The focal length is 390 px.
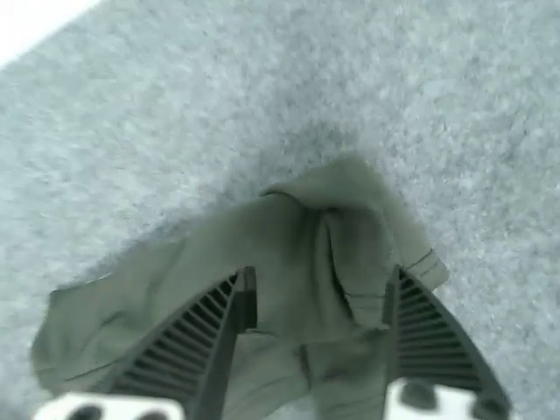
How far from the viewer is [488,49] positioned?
26.8 centimetres

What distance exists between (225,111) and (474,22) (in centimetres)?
18.2

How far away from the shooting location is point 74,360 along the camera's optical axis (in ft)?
0.771

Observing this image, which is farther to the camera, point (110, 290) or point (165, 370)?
point (110, 290)

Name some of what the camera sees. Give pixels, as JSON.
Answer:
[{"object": "shirt", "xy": [289, 254]}]

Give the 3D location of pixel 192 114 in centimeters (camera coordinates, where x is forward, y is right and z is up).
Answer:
(27.9, -6.1, 6.8)

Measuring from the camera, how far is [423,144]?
10.33 inches

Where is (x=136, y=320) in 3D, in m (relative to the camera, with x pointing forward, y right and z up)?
(0.234, -0.084, -0.065)

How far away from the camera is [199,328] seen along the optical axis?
0.101 metres

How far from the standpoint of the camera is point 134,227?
271mm

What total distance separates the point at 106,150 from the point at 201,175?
0.072m

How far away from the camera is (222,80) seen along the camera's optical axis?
11.09 inches

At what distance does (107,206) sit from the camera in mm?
275

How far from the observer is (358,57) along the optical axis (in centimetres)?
27.5

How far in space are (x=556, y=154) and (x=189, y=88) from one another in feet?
0.817

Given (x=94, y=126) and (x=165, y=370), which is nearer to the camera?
(x=165, y=370)

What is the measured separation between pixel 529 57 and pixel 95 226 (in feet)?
1.035

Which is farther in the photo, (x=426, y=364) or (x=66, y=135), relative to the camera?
(x=66, y=135)
